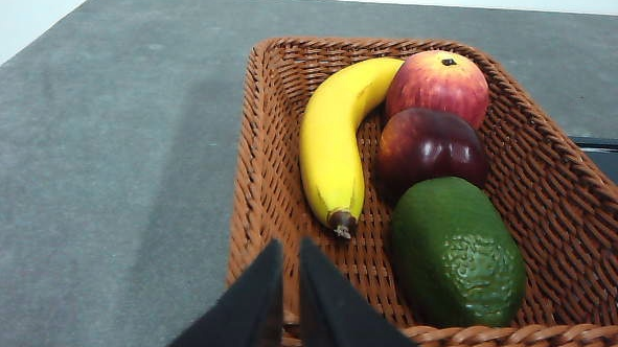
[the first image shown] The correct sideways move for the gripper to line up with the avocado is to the right.
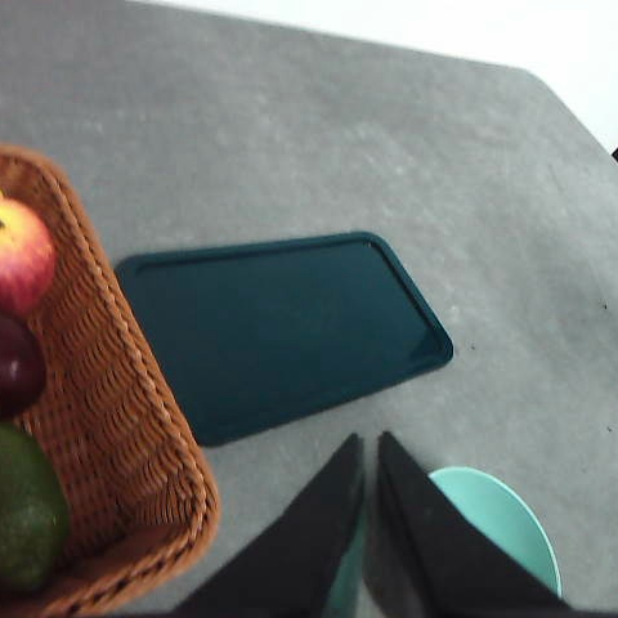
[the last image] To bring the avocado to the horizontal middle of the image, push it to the right.
